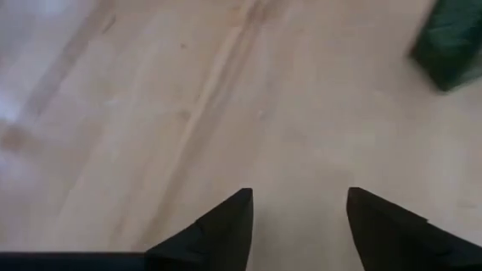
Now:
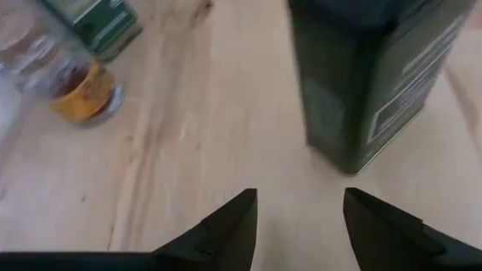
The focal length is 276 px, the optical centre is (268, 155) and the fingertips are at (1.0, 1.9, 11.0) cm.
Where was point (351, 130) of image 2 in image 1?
[473, 40]
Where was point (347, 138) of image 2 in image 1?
[463, 49]
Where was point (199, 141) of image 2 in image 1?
[302, 27]
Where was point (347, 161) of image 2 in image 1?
[445, 79]
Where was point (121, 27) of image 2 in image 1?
out of view
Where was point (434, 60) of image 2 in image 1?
out of view
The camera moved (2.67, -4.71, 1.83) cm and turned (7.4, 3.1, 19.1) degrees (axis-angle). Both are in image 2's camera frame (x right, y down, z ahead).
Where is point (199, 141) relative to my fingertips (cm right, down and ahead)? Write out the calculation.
Match in image 1: (302, 27)
Lens distortion: small
Corrected for the turn = (302, 27) rotated by (-7.4, -3.1, -19.1) degrees = (250, 66)
Parallax in y = 66 − 141 = -75 px
Pixels from centre = 66 − 155 = -89 px
Depth = (focal length × move down − pixels from centre × move ahead) ÷ parallax = (276 × (-4.71) − (-89) × 1.83) ÷ (-75) = (-1299.96 − (-162.87)) ÷ (-75) = -1137.09 ÷ (-75) = 15.2 cm
Right of the camera = (x − centre x) × depth ÷ focal length = (199 − 268) × 15.2 ÷ 276 = -3.8 cm
Down from the camera = (y − centre y) × depth ÷ focal length = (141 − 155) × 15.2 ÷ 276 = -0.8 cm
Offset = (right, down, depth) − fingertips = (-3.8, -0.8, 15.2) − (1.0, 1.9, 11.0) = (-4.8, -2.7, 4.2) cm
Between the fingers? no
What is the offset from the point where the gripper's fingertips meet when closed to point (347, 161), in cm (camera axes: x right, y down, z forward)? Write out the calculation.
Match in image 1: (445, 79)
Lens distortion: small
Corrected for the turn = (445, 79) rotated by (-7.4, -3.1, -19.1) degrees = (392, 70)
Parallax in y = 70 − 161 = -91 px
Pixels from centre = 70 − 155 = -85 px
Depth = (focal length × move down − pixels from centre × move ahead) ÷ parallax = (276 × (-4.71) − (-85) × 1.83) ÷ (-91) = (-1299.96 − (-155.55)) ÷ (-91) = -1144.41 ÷ (-91) = 12.6 cm
Right of the camera = (x − centre x) × depth ÷ focal length = (347 − 268) × 12.6 ÷ 276 = 3.6 cm
Down from the camera = (y − centre y) × depth ÷ focal length = (161 − 155) × 12.6 ÷ 276 = 0.3 cm
Offset = (right, down, depth) − fingertips = (3.6, 0.3, 12.6) − (1.0, 1.9, 11.0) = (2.6, -1.6, 1.6) cm
Between the fingers? no
